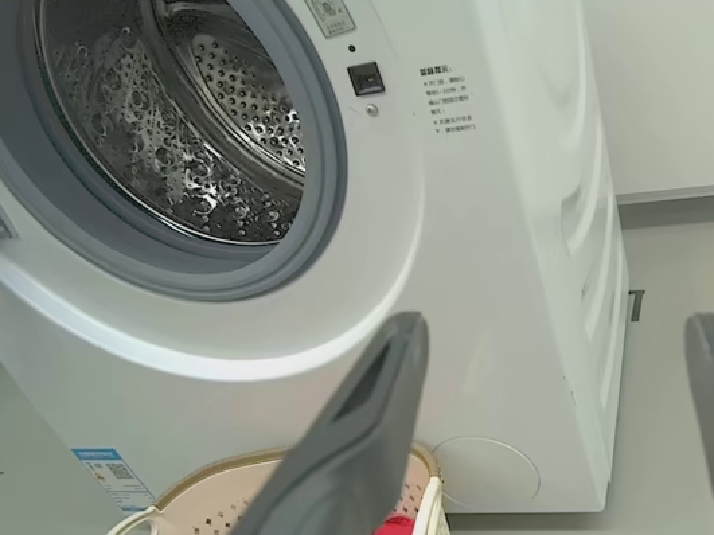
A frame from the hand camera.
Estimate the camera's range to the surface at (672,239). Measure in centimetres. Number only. 96.7
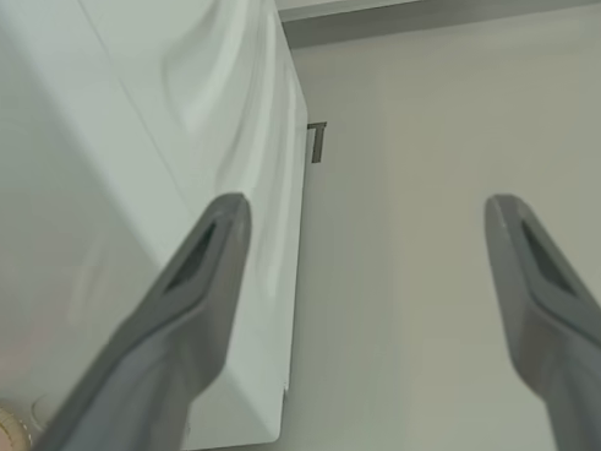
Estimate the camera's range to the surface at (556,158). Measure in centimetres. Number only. 60.9
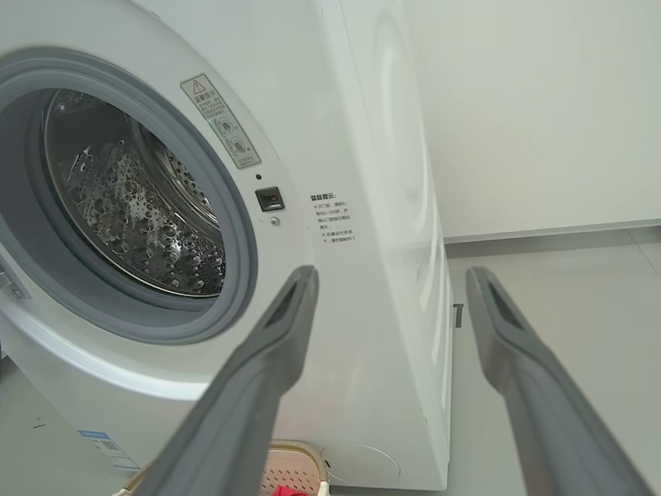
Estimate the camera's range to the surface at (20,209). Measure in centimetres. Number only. 43.4
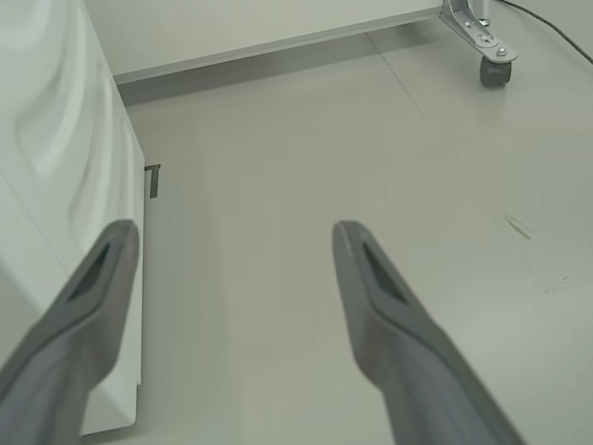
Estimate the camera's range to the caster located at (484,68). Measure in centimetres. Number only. 77.3
